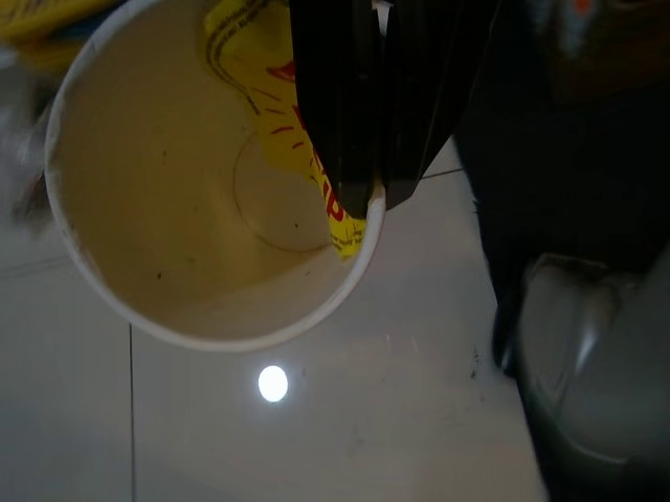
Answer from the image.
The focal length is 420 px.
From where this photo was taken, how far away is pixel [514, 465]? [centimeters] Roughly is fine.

51 cm

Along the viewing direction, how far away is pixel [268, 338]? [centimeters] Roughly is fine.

9 cm

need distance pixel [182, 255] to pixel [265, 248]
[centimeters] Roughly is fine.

4 cm

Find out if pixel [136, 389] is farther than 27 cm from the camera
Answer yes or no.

Yes

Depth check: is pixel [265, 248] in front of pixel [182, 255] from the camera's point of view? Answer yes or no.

No

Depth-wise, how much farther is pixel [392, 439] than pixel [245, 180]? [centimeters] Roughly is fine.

39 cm

